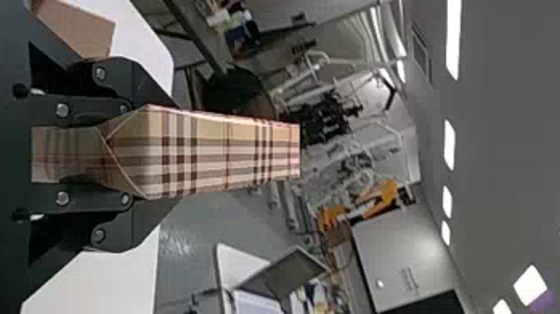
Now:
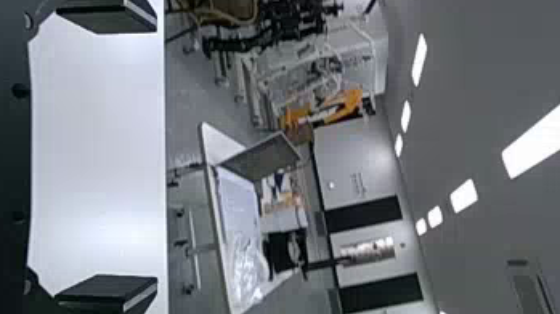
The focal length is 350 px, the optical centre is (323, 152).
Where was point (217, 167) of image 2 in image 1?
[234, 291]
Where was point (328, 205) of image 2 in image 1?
[379, 307]
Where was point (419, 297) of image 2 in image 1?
out of view
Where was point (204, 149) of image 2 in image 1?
[219, 273]
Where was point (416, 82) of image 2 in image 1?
[451, 166]
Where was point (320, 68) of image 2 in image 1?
[349, 165]
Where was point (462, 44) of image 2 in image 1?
[489, 124]
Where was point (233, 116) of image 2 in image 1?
[267, 223]
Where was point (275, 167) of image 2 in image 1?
[303, 279]
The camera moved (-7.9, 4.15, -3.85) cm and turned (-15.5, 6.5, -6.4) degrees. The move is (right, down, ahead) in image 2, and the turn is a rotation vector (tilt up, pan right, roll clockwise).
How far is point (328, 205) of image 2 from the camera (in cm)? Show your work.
In image 1: (379, 307)
Lens distortion: small
Without the rotation = (379, 307) rotated by (15.5, -6.5, 6.4) degrees = (325, 205)
Shift in x = 325 - 328 = -3 px, too small to triangulate
Depth by eye ≈ 956.7 cm
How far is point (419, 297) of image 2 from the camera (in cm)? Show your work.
In image 1: out of view, so can't triangulate
Depth by eye ≈ 929.6 cm
